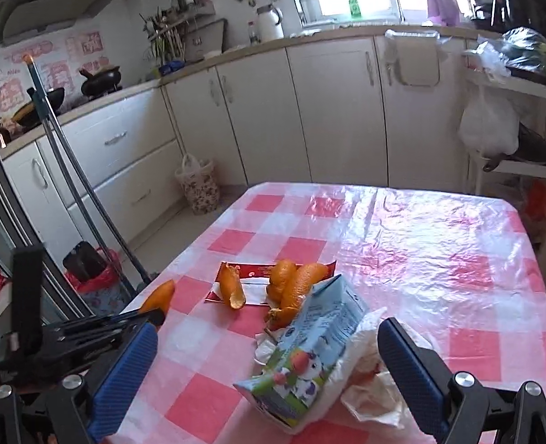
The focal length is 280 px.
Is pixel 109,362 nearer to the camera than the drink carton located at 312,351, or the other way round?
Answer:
Pixel 109,362 sits closer.
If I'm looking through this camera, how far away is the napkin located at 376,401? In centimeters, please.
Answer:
Depth: 15.7 centimeters.
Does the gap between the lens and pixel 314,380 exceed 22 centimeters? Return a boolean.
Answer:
false
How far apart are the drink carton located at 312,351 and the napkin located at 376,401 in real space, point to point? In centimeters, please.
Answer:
approx 6.2 centimeters
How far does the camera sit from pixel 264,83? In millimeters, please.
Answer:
It's roughly 1153 millimeters from the lens.
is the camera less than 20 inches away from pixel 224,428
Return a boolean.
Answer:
true
